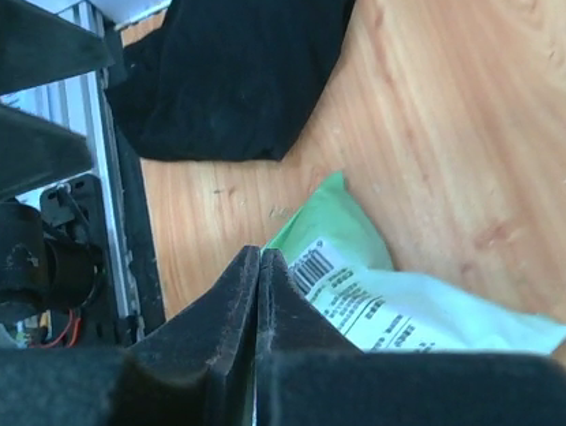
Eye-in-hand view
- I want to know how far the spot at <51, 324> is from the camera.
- 51.5 centimetres
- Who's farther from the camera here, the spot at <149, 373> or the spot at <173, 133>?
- The spot at <173, 133>
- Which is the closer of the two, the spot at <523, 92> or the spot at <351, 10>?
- The spot at <523, 92>
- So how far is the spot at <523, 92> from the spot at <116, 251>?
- 38.3 centimetres
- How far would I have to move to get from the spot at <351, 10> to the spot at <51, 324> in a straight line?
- 40.8 centimetres
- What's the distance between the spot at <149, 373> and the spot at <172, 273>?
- 45.4 centimetres
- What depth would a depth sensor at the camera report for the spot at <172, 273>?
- 48.3 centimetres
